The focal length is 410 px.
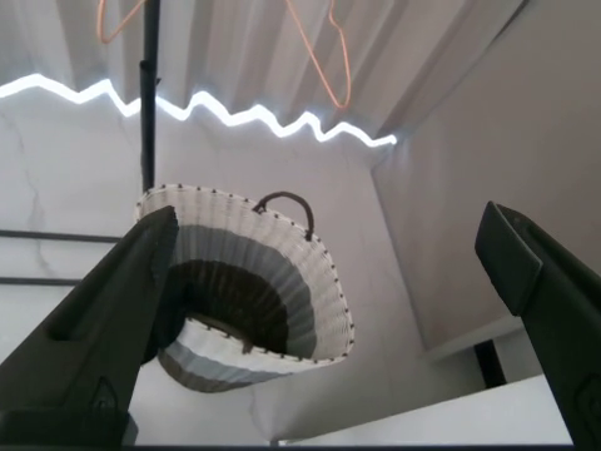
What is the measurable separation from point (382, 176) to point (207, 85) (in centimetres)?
79.7

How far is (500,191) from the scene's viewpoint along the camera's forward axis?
121.8cm

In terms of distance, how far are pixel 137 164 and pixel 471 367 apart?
135.5 centimetres

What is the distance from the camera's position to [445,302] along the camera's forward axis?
133.9 centimetres

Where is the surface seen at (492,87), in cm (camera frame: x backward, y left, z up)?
(-128.6, -60.8, 44.0)

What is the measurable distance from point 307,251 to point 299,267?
7.5cm

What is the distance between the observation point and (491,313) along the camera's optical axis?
47.20 inches

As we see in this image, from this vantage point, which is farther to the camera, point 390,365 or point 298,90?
point 298,90

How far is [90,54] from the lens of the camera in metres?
1.412

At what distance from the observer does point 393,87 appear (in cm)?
158.4

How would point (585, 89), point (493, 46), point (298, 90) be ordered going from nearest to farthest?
point (585, 89)
point (493, 46)
point (298, 90)

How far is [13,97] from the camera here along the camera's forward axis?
4.382 feet

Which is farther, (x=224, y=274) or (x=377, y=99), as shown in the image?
(x=377, y=99)

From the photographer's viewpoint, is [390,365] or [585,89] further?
[390,365]

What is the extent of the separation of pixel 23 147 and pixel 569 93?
1613mm

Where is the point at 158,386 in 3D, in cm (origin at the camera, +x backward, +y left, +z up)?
(-107.2, 38.1, -42.9)

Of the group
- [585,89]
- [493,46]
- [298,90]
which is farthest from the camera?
[298,90]

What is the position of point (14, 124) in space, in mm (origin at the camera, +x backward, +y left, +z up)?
(-1296, 934, 329)

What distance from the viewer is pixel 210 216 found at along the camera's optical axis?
38.13 inches

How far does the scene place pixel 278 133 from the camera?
1.666m

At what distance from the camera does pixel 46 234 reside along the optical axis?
1166 mm

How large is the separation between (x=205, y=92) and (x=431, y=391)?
138.3cm

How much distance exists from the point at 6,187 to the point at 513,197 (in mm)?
1502
